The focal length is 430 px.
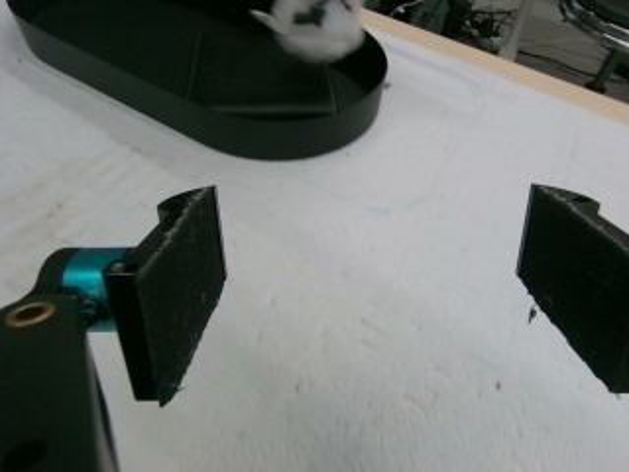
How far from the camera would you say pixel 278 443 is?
16.4 cm

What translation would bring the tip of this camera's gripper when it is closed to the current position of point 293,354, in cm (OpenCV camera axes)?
(-2.4, 4.3, 7.5)

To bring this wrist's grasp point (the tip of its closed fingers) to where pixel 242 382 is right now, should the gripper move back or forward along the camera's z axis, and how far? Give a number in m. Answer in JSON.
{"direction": "forward", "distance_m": 0.066}

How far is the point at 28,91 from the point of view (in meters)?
0.293

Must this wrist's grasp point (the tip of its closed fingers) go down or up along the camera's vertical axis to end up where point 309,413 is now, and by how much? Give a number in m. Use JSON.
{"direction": "down", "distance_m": 0.063}

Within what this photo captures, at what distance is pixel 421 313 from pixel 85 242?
170mm

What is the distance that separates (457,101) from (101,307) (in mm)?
307

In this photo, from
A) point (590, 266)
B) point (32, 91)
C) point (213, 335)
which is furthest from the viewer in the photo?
point (32, 91)

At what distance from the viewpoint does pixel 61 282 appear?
0.271 ft

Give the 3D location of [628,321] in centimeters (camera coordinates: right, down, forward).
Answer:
(5.7, 1.6, 7.5)

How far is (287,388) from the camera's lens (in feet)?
0.581

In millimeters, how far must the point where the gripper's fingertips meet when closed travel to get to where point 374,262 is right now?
110

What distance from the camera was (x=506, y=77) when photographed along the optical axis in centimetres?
35.3

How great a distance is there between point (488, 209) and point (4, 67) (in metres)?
0.341

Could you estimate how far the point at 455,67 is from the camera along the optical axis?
35.6cm

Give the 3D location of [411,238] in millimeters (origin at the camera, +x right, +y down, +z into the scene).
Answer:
(54, 2, 232)

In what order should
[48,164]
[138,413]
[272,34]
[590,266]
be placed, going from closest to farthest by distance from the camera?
[590,266]
[138,413]
[48,164]
[272,34]

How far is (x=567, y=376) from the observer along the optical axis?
18.6cm

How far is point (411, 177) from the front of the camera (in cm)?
26.4

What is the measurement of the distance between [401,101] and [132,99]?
0.613 ft

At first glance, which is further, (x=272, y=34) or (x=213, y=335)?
(x=272, y=34)

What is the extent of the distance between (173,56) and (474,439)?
0.321m

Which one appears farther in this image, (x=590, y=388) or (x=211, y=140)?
(x=211, y=140)

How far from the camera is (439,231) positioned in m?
0.237

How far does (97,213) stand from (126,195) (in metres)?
0.018

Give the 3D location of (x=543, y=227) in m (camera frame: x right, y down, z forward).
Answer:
(0.056, -0.002, 0.101)

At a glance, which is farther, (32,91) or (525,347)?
(32,91)
